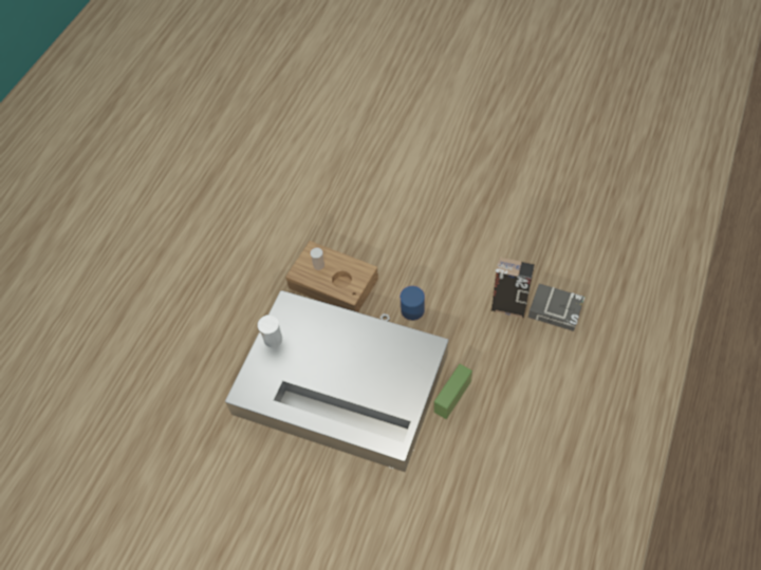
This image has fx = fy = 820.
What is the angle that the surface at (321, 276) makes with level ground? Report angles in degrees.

About 0 deg.

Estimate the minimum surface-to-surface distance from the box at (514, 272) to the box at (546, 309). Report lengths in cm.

About 0.4 cm.

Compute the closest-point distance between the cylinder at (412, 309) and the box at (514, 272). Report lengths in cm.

About 7.8 cm.

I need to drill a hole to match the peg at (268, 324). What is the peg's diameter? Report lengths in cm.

About 2.2 cm.

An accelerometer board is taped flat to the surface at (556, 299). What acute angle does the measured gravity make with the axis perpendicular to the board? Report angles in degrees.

About 0 deg.

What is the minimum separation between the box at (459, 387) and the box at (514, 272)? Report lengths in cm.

About 9.3 cm.

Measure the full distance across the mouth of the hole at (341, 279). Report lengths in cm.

About 2.4 cm.

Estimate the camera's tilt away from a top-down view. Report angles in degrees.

About 33 deg.

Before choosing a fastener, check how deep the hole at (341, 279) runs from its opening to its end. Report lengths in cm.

About 1.2 cm.

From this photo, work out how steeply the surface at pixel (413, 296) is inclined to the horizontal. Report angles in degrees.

About 0 deg.

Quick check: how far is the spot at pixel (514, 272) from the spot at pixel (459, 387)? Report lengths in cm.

About 14.0 cm.

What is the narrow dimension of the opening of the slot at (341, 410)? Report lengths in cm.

About 2.6 cm.

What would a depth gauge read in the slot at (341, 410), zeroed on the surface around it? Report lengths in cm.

About 2.7 cm.

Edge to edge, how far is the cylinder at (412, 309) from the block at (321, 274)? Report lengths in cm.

About 4.3 cm.

